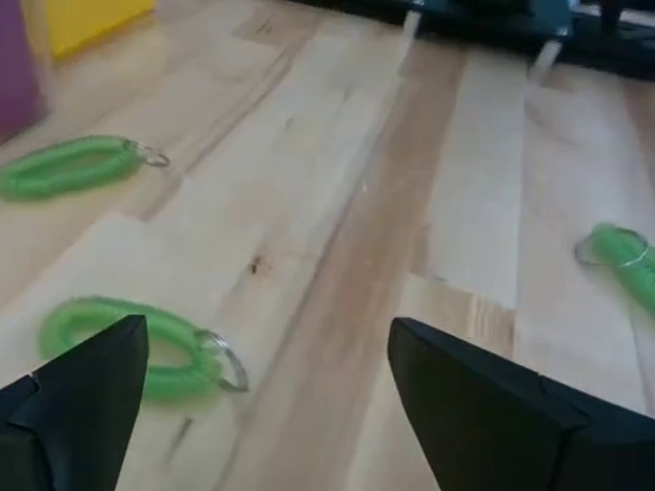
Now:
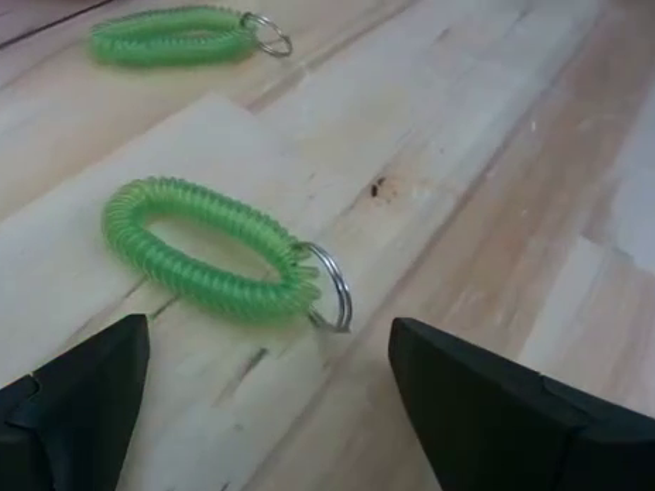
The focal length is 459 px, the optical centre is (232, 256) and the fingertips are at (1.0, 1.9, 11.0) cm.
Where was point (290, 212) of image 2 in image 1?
[189, 302]
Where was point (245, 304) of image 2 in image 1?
[170, 387]
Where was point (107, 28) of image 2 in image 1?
[10, 169]
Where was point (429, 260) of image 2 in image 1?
[303, 317]
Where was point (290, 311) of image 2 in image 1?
[204, 383]
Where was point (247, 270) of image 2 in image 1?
[165, 359]
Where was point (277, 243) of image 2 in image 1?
[183, 333]
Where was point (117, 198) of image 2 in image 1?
[47, 321]
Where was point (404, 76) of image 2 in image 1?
[263, 166]
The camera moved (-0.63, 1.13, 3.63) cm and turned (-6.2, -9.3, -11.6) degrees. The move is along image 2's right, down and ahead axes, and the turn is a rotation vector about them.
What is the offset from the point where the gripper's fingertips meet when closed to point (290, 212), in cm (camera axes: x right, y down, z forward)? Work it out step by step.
Same point in image 1: (189, 302)
Lens distortion: small
Without the rotation = (189, 302) rotated by (6.2, 9.3, 11.6) degrees = (260, 250)
Parallax in y = 250 - 212 = 38 px
Pixels from centre = 250 - 256 = -6 px
Depth = (focal length * move down - pixels from centre * move ahead) / parallax = (459 * 1.13 - (-6) * 3.63) / 38 = (518.67 - (-21.78)) / 38 = 540.45 / 38 = 14.2 cm
Right of the camera = (x - centre x) * depth / focal length = (290 - 232) * 14.2 / 459 = 1.8 cm
Down from the camera = (y - centre y) * depth / focal length = (212 - 256) * 14.2 / 459 = -1.4 cm
From the fingertips = (right, down, depth) - fingertips = (1.8, -1.4, 14.2) - (1.0, 1.9, 11.0) = (0.8, -3.3, 3.2) cm
Is that point where the fingertips would close? no
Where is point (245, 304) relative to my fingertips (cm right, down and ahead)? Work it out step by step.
Same point in image 1: (170, 387)
Lens distortion: small
Without the rotation = (170, 387) rotated by (6.2, 9.3, 11.6) degrees = (226, 327)
Parallax in y = 327 - 304 = 23 px
Pixels from centre = 327 - 256 = 71 px
Depth = (focal length * move down - pixels from centre * move ahead) / parallax = (459 * 1.13 - 71 * 3.63) / 23 = (518.67 - 257.73) / 23 = 260.94 / 23 = 11.3 cm
Right of the camera = (x - centre x) * depth / focal length = (245 - 232) * 11.3 / 459 = 0.3 cm
Down from the camera = (y - centre y) * depth / focal length = (304 - 256) * 11.3 / 459 = 1.2 cm
From the fingertips = (right, down, depth) - fingertips = (0.3, 1.2, 11.3) - (1.0, 1.9, 11.0) = (-0.7, -0.7, 0.3) cm
Is that point where the fingertips would close? maybe
